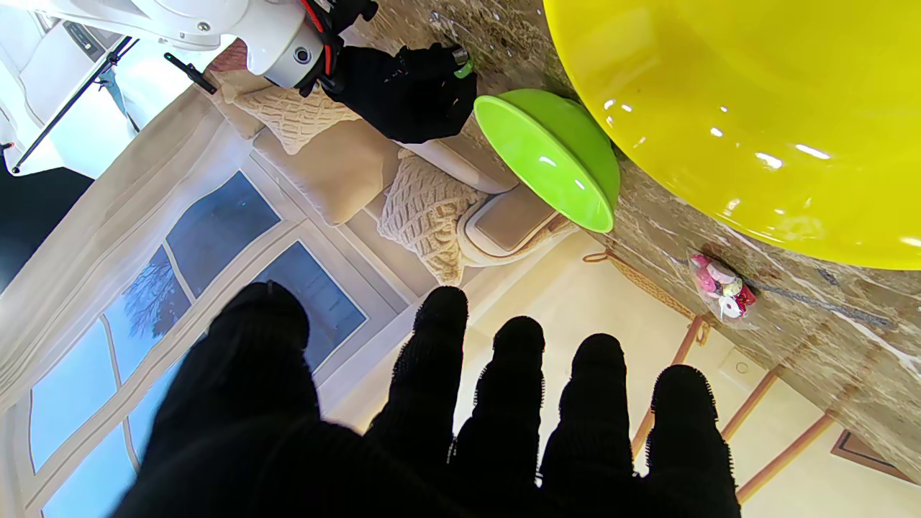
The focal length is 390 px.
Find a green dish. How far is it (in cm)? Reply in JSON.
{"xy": [545, 135], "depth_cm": 25.0}
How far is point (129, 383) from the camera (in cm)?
67.6
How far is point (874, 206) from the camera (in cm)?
12.3
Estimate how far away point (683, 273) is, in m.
0.412
